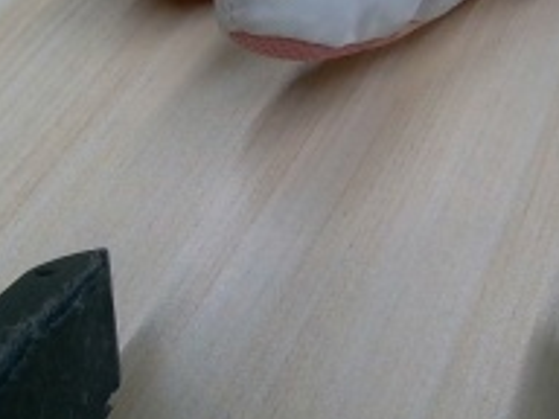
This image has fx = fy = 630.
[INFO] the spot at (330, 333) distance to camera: 11 cm.
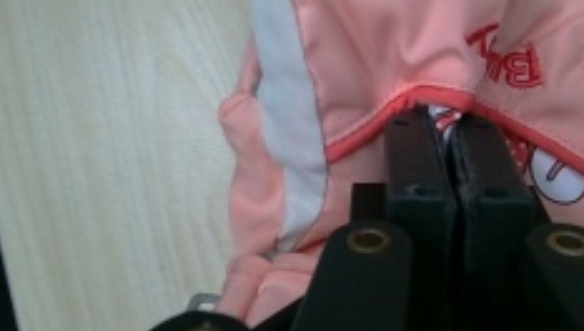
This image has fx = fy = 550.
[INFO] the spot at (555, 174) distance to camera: 10 cm.
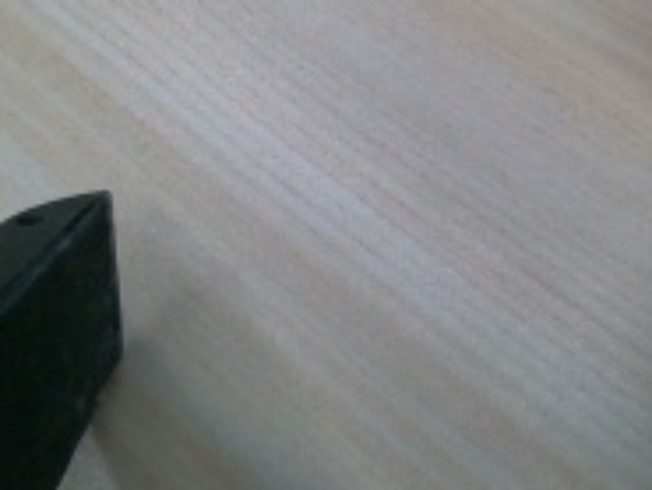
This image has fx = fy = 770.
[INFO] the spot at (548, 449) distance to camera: 10 cm.
